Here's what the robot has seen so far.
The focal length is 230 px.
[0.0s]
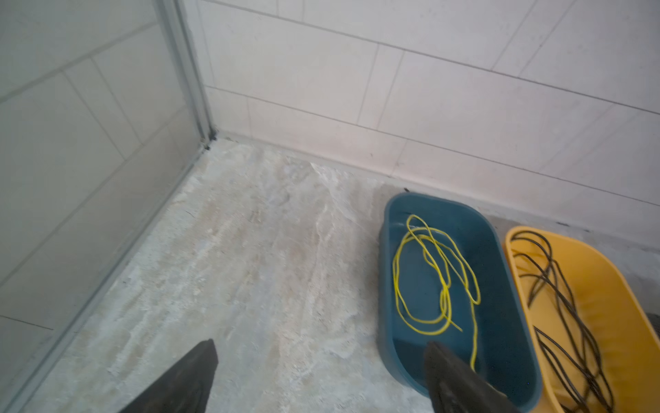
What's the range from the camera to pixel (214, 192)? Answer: It's about 39.0 cm away.
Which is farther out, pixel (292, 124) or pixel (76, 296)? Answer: Pixel (292, 124) is further.
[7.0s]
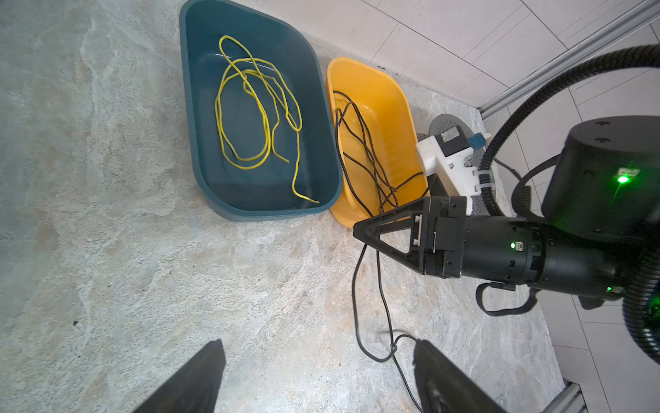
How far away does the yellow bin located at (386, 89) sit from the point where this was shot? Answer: About 41.3 cm.
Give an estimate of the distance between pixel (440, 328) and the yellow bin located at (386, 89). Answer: My estimate is 40.3 cm.
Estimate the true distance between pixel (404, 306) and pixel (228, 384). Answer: The distance is about 26.7 cm.
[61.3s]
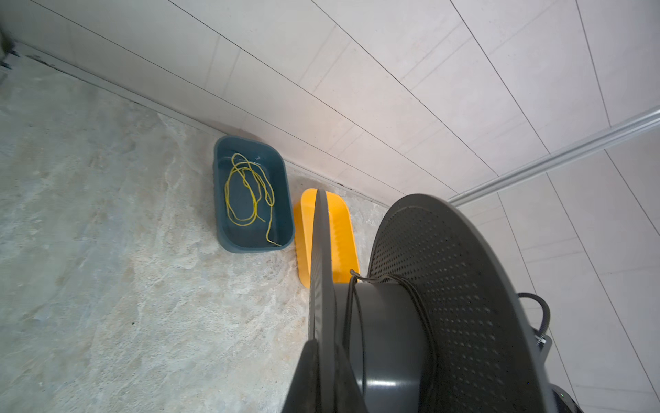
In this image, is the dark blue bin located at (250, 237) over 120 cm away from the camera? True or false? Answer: False
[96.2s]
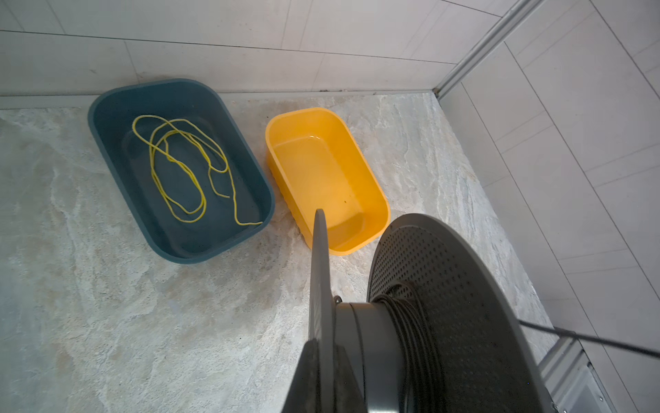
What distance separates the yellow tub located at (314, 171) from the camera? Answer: Depth: 45.2 cm.
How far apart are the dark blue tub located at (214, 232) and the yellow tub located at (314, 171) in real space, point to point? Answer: My estimate is 20.9 cm.
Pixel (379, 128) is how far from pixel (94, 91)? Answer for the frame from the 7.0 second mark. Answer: Somewhere around 40.6 cm.
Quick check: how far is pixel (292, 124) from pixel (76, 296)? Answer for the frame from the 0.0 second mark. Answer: 41.9 cm or so.
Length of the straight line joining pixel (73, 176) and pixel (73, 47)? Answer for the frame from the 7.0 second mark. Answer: The distance is about 13.6 cm.
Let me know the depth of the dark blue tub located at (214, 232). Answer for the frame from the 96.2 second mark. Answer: Roughly 35.0 cm from the viewpoint.
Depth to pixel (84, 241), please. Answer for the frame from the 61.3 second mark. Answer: Depth: 35.4 cm.
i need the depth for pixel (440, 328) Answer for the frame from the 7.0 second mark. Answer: Depth: 39.5 cm.
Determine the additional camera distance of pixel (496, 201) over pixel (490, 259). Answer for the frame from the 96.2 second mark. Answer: Roughly 12.0 cm.
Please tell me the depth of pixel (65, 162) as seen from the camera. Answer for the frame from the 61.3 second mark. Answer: It's roughly 37.3 cm from the lens.
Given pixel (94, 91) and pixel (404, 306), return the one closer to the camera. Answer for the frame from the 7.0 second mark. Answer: It looks like pixel (94, 91) is nearer.
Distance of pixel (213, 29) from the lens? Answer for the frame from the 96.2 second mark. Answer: I'd estimate 35.7 cm.
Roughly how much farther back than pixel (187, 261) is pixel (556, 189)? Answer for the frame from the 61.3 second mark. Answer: It's 25.6 cm deeper.
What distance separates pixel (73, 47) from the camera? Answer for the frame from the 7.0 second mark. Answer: Depth: 24.1 cm.
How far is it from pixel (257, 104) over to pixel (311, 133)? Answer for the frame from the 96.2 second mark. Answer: My estimate is 12.0 cm.
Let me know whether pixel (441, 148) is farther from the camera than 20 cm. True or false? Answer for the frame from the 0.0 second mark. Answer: True
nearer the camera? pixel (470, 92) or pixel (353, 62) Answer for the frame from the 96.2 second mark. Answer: That's pixel (353, 62).
